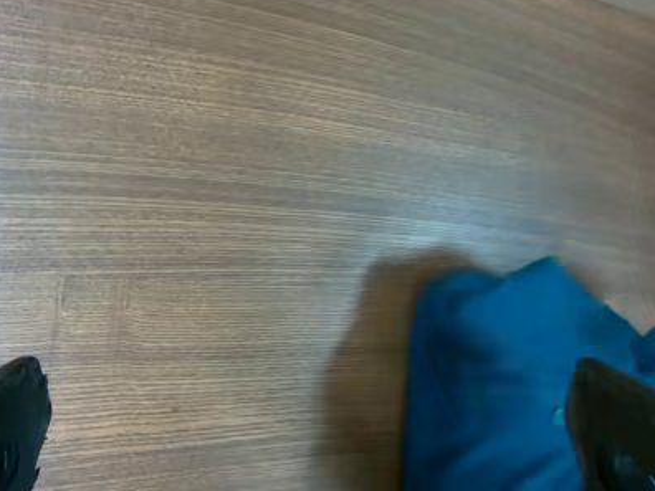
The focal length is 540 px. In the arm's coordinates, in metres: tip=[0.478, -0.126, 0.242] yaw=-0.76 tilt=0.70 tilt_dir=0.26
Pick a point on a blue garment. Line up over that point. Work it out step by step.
Blue garment: at (506, 331)
Going straight down, the gripper lands at: (139, 295)
Error right in the image ≈ 0.244 m
Error up in the image ≈ -0.025 m
Image right, in the arm's axes = (cos(yaw), sin(yaw)) = (cos(-0.76), sin(-0.76)) = (0.725, -0.689)
Image up, in the arm's axes = (-sin(yaw), cos(yaw)) = (0.689, 0.725)
Move = error right × image right + error up × image up = 0.244 × (0.725, -0.689) + (-0.025) × (0.689, 0.725) = (0.160, -0.186) m
New position = tip + move = (0.478, -0.126) + (0.160, -0.186) = (0.638, -0.312) m
Distance to move = √(0.160² + (-0.186)²) = 0.245 m
Lined up to begin with (within 0.02 m)? 0.245 ≥ 0.02, so no
